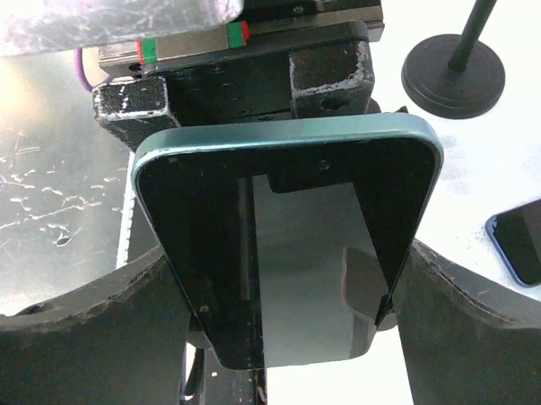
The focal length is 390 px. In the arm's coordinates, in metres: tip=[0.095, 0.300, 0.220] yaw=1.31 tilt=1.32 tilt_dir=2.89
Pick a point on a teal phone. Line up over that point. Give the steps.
Teal phone: pixel (273, 194)
Where the gripper would land: (292, 236)
Error right in the image: about 0.000 m
Error up in the image: about -0.008 m (measured in the arm's xy plane; from this camera angle, the point appears above the landing spot)
Image right, in the arm's axes = (cos(yaw), sin(yaw)) = (cos(1.31), sin(1.31)) = (0.258, 0.966)
Image up, in the arm's axes = (-sin(yaw), cos(yaw)) = (-0.966, 0.258)
Move = error right * image right + error up * image up = 0.000 * (0.258, 0.966) + (-0.008) * (-0.966, 0.258) = (0.008, -0.002) m
New position = tip + move = (0.095, 0.300) + (0.008, -0.002) = (0.103, 0.298) m
Distance to move = sqrt(0.008^2 + (-0.002)^2) = 0.008 m
Lined up before the move (within 0.02 m)? 0.008 < 0.02, so yes
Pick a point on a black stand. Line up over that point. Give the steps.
Black stand: pixel (453, 71)
Where the gripper would land: (292, 236)
Error right in the image: about 0.164 m
Error up in the image: about 0.252 m
Image right, in the arm's axes = (cos(yaw), sin(yaw)) = (cos(1.31), sin(1.31)) = (0.258, 0.966)
Image up, in the arm's axes = (-sin(yaw), cos(yaw)) = (-0.966, 0.258)
Move = error right * image right + error up * image up = 0.164 * (0.258, 0.966) + 0.252 * (-0.966, 0.258) = (-0.201, 0.223) m
New position = tip + move = (0.095, 0.300) + (-0.201, 0.223) = (-0.106, 0.523) m
Distance to move = sqrt((-0.201)^2 + 0.223^2) = 0.300 m
Lined up before the move (within 0.02 m)? 0.300 >= 0.02, so no
